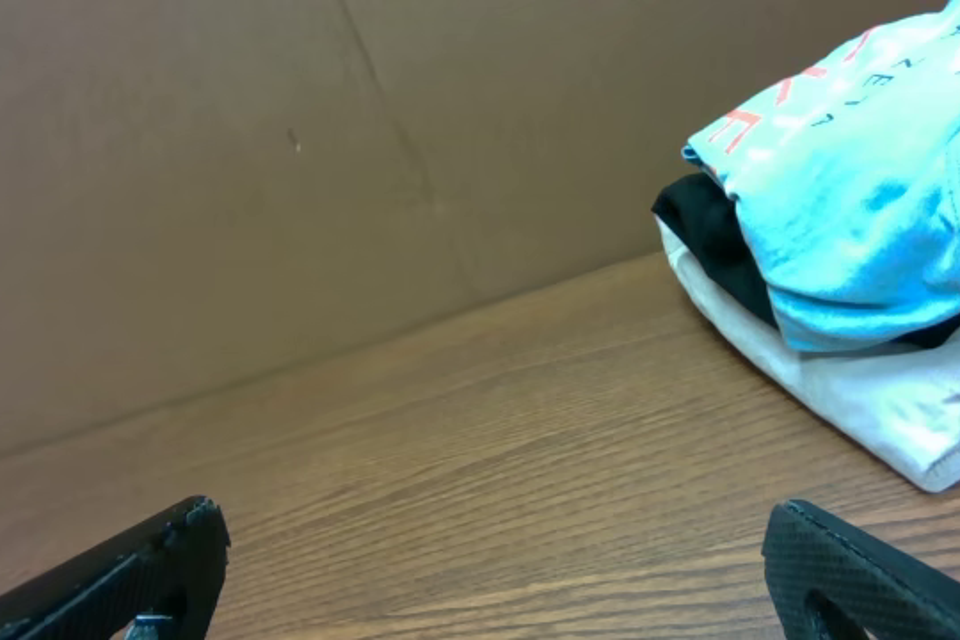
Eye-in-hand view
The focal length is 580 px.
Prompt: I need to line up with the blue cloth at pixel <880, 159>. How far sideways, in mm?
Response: 176 mm right or so.

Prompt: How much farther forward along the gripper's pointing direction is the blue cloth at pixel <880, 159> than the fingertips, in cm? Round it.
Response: Looks like 20 cm.

